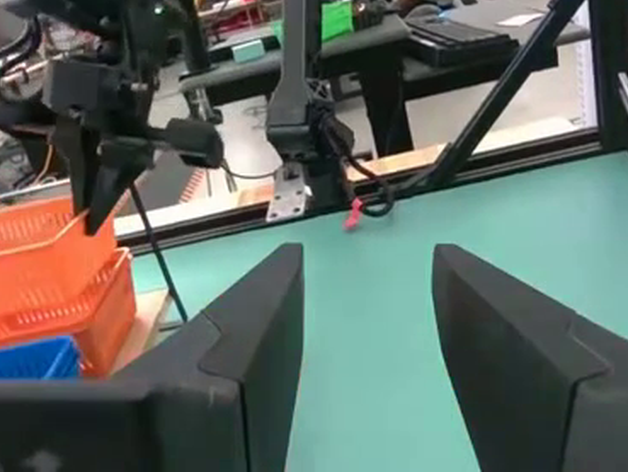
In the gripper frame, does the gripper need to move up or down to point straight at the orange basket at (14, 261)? down
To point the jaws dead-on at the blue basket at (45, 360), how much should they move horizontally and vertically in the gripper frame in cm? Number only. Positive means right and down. -20.9, +20.7
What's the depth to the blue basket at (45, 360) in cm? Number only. 39.4
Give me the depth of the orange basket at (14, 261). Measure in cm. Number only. 42.1
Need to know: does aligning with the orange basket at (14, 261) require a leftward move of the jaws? Yes
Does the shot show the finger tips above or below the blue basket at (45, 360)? Above
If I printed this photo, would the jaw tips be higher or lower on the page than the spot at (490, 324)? Higher
